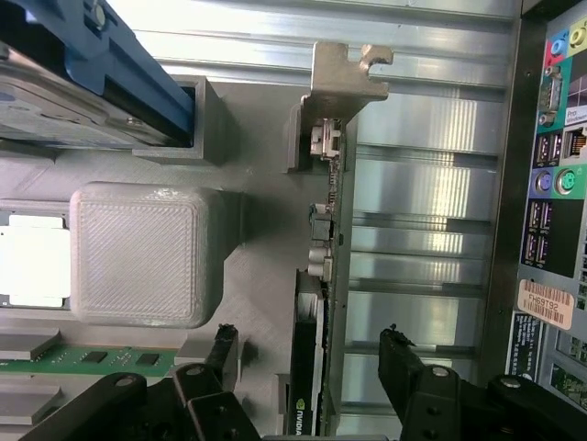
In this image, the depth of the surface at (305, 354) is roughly 13.9 cm.
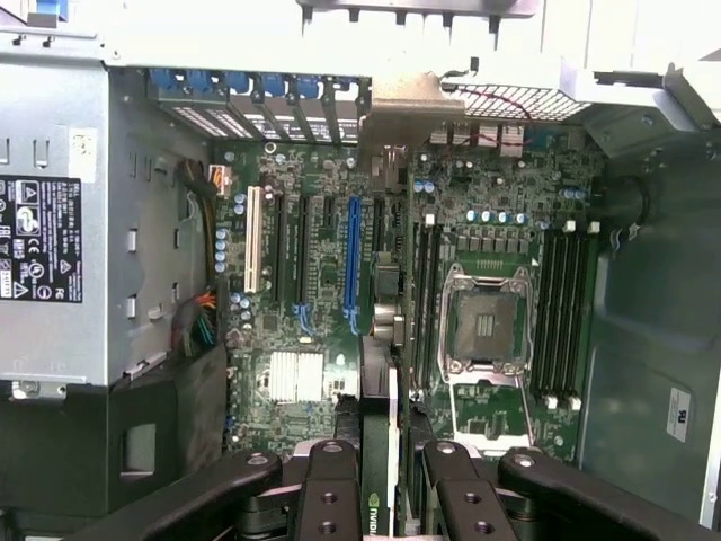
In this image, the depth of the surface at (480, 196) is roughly 36.8 cm.
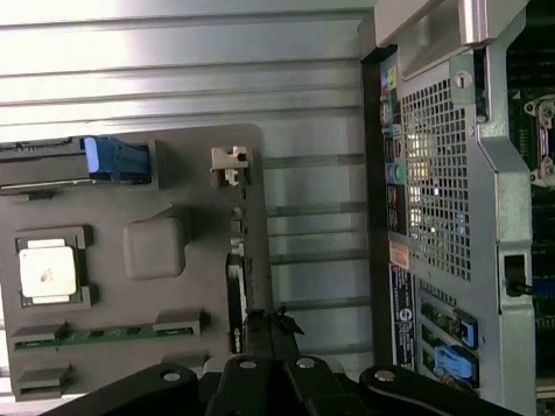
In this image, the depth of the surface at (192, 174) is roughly 36.6 cm.
